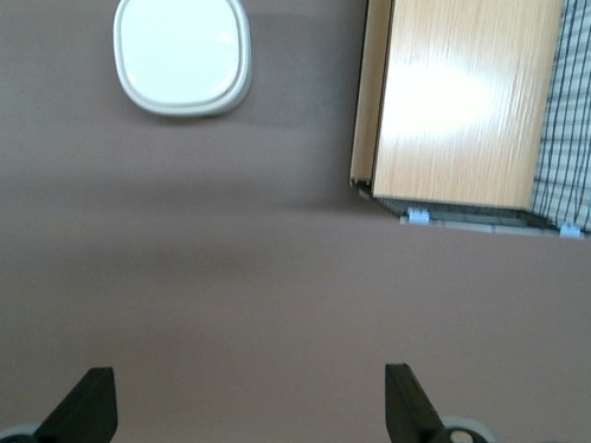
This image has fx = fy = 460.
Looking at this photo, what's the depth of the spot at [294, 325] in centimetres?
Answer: 63.3 centimeters.
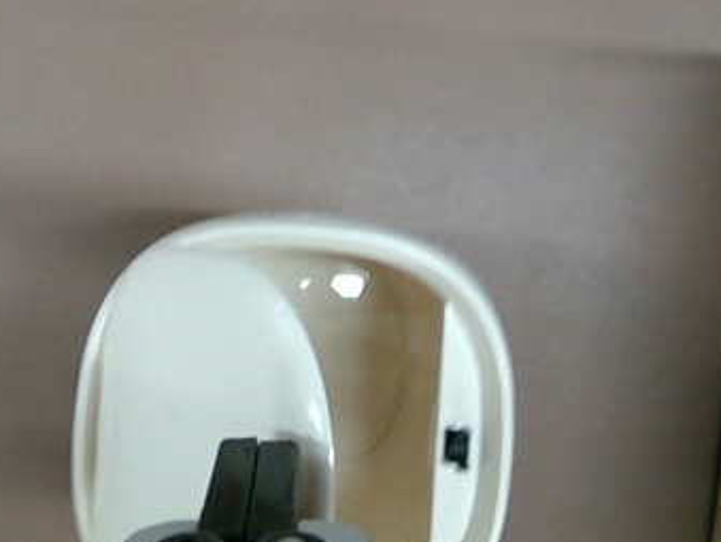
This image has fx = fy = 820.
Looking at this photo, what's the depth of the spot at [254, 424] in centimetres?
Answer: 23.9 centimeters.
